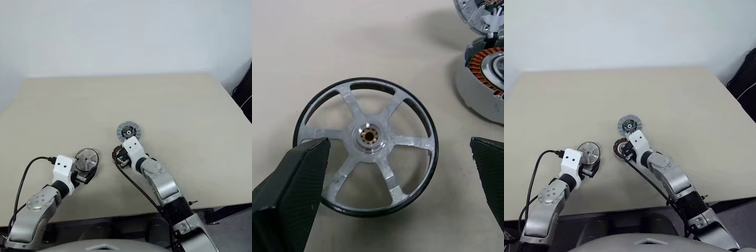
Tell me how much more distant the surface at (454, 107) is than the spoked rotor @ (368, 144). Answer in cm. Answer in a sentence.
In this image, the surface at (454, 107) is behind the spoked rotor @ (368, 144) by roughly 5.4cm.
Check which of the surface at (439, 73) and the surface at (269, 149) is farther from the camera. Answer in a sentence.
Out of the surface at (439, 73) and the surface at (269, 149), the one further from the camera is the surface at (439, 73).
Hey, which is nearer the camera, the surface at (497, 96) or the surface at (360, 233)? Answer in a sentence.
Of the two, the surface at (497, 96) and the surface at (360, 233), the one nearest the camera is the surface at (360, 233).
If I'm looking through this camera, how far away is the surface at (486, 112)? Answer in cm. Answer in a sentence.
The surface at (486, 112) lies at roughly 14.8cm from the camera.
